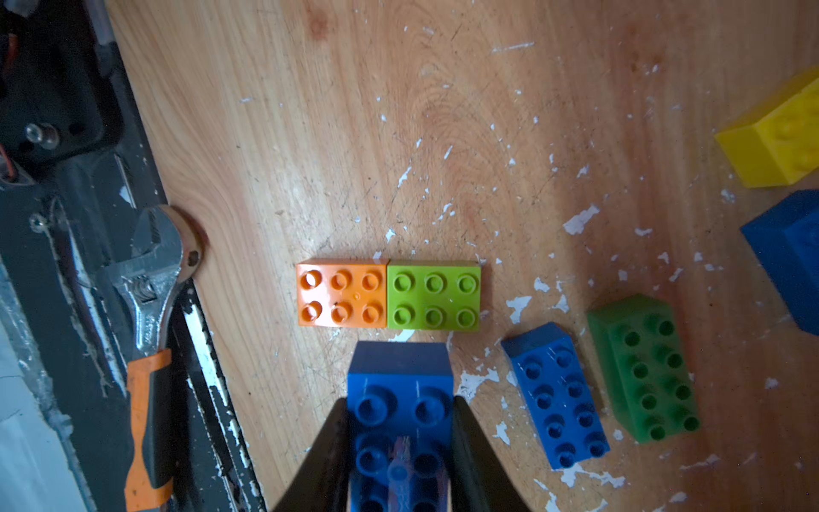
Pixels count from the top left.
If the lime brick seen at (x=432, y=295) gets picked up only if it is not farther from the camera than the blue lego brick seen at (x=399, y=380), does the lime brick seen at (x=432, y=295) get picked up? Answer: no
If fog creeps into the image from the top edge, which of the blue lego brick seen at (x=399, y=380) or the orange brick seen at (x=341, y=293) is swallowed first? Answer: the orange brick
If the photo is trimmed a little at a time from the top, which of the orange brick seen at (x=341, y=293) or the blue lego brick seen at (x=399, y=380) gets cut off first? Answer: the orange brick
